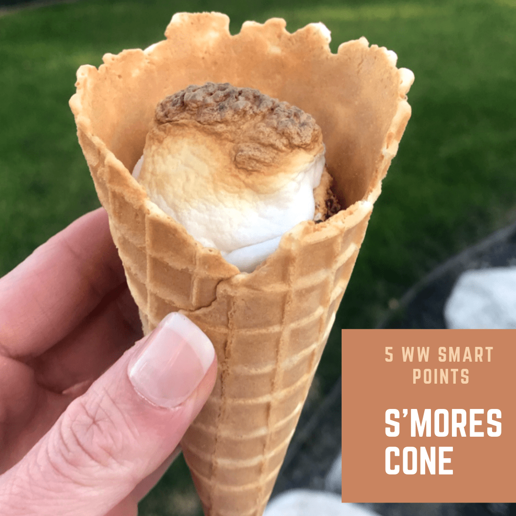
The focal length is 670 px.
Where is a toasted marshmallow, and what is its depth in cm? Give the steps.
Location: (232, 167)
Endpoints: (155, 120), (313, 219)
Size in pixels = sqrt((313 - 155)**2 + (219 - 120)**2) = 186 px
Physical size ~ 3.3 cm
Depth = focal length * physical size / size in pixels = 670 * 3.3 / 186 = 11.9 cm
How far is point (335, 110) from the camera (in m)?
0.14
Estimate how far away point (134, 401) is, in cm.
12.0
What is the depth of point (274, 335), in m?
0.12
